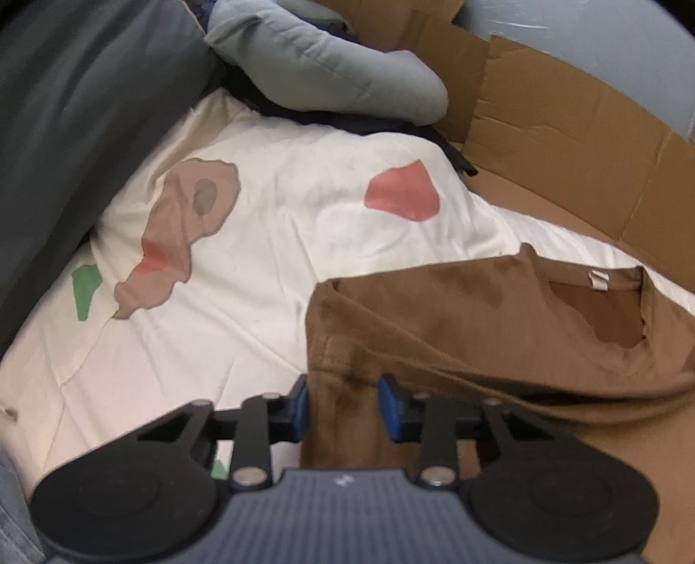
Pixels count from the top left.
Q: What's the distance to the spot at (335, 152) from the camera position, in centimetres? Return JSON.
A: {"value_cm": 23.1}
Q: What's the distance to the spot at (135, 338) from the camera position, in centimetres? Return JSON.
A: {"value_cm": 16.9}
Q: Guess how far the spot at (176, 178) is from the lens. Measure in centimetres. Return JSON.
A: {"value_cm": 21.4}
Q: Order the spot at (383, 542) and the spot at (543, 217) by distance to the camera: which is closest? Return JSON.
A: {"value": "spot at (383, 542)"}
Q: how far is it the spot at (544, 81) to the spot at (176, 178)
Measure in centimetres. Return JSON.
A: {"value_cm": 44.8}
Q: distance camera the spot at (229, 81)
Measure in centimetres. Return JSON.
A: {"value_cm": 26.3}
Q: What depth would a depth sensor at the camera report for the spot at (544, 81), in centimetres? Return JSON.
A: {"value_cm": 28.6}
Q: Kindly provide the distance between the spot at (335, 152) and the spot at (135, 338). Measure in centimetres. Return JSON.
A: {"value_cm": 19.6}
